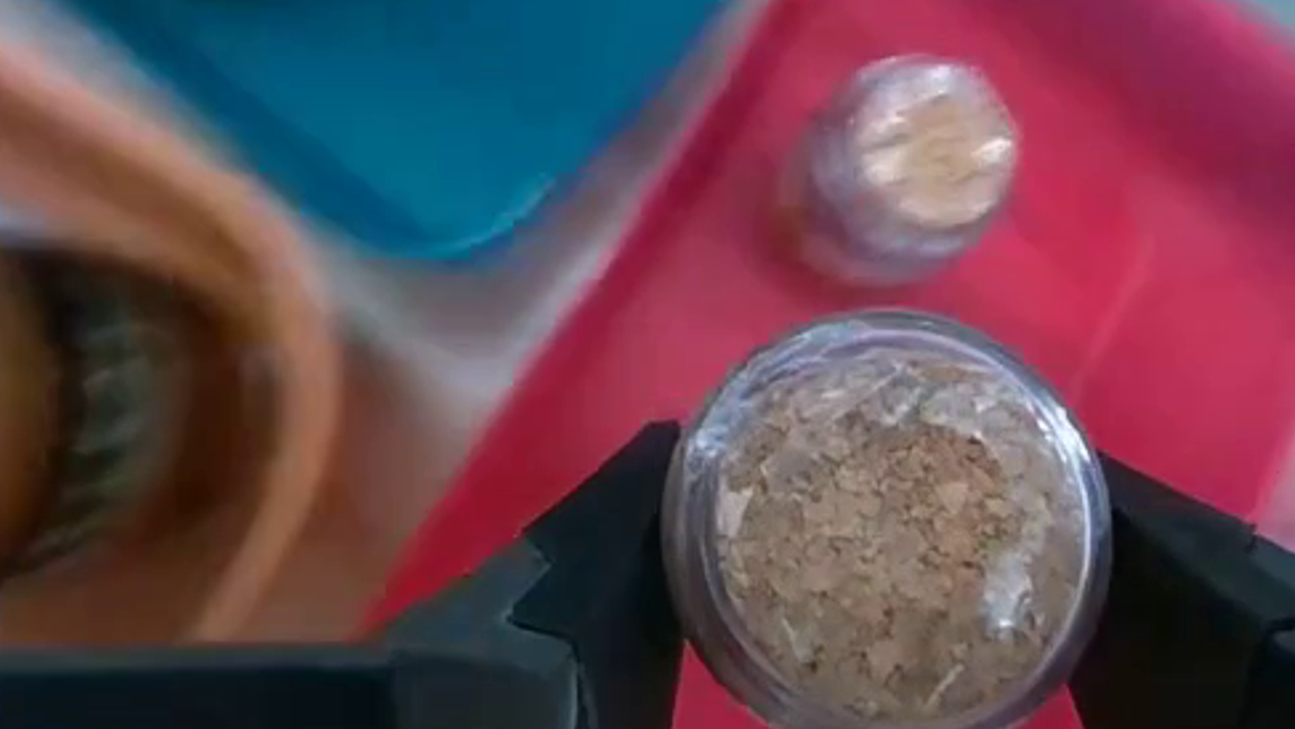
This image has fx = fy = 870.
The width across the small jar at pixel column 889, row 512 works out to 1.6 inches.
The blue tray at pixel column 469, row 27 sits 7.8 inches from the camera.
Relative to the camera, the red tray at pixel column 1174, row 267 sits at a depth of 8.9 inches.
